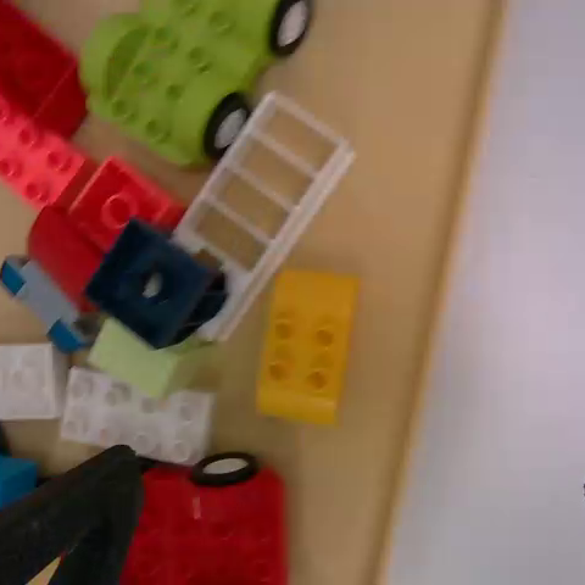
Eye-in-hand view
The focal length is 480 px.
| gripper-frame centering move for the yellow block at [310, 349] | 0.021m left, 0.027m down |
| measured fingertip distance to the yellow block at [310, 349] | 0.094m |
